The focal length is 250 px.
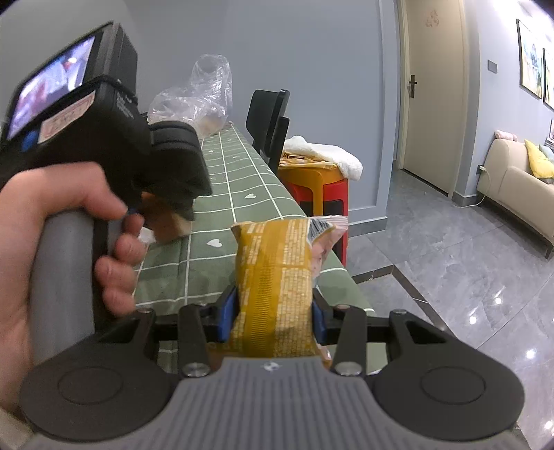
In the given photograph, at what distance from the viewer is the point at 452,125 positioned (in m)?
1.726

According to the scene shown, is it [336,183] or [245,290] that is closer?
[245,290]

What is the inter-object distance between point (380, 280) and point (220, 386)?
1.307 metres

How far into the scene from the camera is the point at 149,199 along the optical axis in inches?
7.92

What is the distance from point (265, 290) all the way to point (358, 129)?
1335 millimetres

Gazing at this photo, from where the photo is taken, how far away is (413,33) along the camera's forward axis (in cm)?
171.3

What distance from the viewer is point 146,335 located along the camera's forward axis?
6.9 centimetres

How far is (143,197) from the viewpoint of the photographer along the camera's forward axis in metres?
0.199

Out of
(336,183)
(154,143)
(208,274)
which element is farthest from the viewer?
(336,183)

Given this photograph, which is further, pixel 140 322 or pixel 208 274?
pixel 208 274

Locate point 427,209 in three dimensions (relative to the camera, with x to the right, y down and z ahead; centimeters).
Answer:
(123.0, -18.9, 179.8)

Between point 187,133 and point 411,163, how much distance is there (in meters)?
2.814

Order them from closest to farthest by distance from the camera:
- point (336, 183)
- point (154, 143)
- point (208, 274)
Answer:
point (154, 143), point (208, 274), point (336, 183)

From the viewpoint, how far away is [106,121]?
0.077m

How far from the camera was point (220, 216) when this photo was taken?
11.77 inches

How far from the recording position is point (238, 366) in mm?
55

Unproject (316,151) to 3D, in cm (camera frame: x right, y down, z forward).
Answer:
(16.4, -30.5, 92.7)

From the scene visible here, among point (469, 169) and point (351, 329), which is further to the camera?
point (469, 169)

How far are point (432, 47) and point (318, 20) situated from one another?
1.627 m

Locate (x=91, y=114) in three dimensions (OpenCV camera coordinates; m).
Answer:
(-0.066, -0.043, 0.070)

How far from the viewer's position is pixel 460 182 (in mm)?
1816

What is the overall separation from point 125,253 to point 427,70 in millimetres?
2748

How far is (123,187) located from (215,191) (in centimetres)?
24.5
